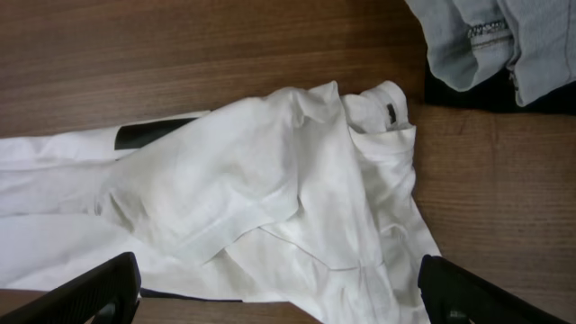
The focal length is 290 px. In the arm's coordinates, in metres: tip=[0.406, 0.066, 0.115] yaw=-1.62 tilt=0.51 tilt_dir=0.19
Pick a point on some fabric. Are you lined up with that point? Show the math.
Fabric: pixel (492, 35)
Where the gripper would land: (304, 227)
Gap right in the image ≈ 0.100 m
Gap up in the image ≈ 0.104 m
Image right, in the arm's axes = (cos(yaw), sin(yaw)) = (cos(-1.62), sin(-1.62)) = (-0.049, -0.999)
Image up, in the arm's axes = (-sin(yaw), cos(yaw)) = (0.999, -0.049)
Move = gap right × image right + gap up × image up = 0.100 × (-0.049, -0.999) + 0.104 × (0.999, -0.049) = (0.099, -0.105) m
Target = tip + move = (0.406, 0.066) + (0.099, -0.105) = (0.505, -0.039) m
Distance to move = √(0.099² + (-0.105)²) = 0.144 m
Lined up (within 0.02 m)? 0.144 ≥ 0.02, so no
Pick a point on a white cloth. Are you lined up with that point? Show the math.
White cloth: pixel (279, 175)
Where the gripper would land: (304, 227)
Gap right in the image ≈ -0.014 m
Gap up in the image ≈ 0.031 m
Image right, in the arm's axes = (cos(yaw), sin(yaw)) = (cos(-1.62), sin(-1.62)) = (-0.049, -0.999)
Image up, in the arm's axes = (-sin(yaw), cos(yaw)) = (0.999, -0.049)
Move = gap right × image right + gap up × image up = -0.014 × (-0.049, -0.999) + 0.031 × (0.999, -0.049) = (0.032, 0.012) m
Target = tip + move = (0.406, 0.066) + (0.032, 0.012) = (0.438, 0.078) m
Distance to move = √(0.032² + 0.012²) = 0.034 m
Lined up (within 0.02 m)? 0.034 ≥ 0.02, so no
